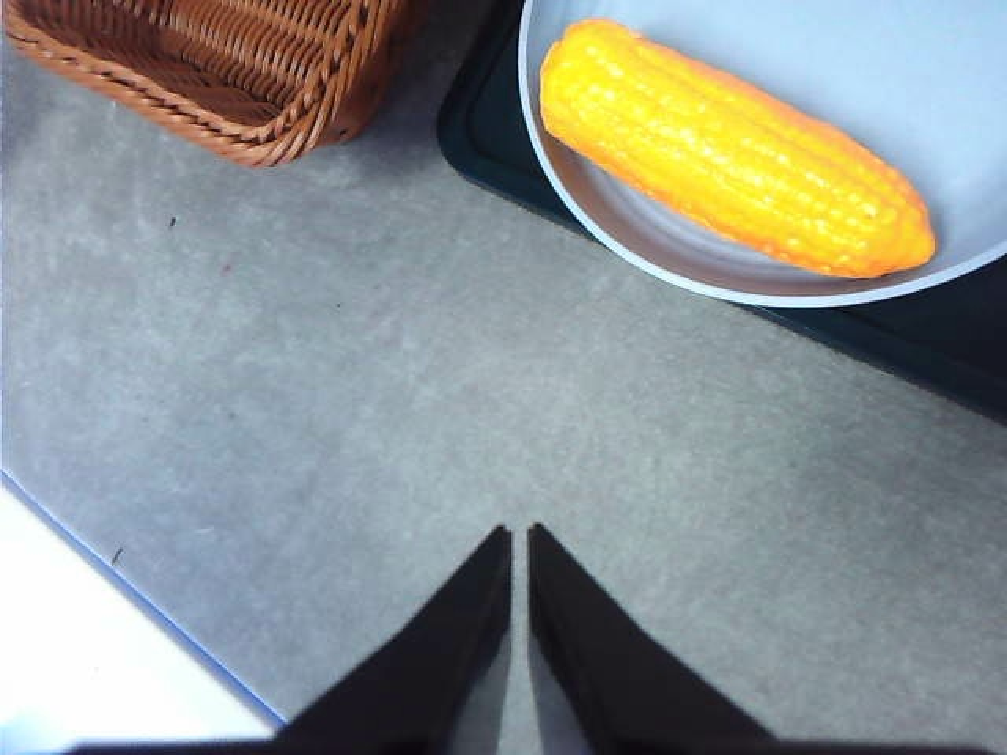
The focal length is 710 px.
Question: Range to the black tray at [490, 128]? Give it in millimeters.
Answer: 287 millimeters

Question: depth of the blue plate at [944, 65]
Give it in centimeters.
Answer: 23.4 centimeters

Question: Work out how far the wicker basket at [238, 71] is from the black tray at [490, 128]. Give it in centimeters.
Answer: 13.0 centimeters

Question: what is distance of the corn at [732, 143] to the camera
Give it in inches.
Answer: 8.4 inches

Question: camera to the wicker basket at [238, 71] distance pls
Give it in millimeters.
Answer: 328 millimeters

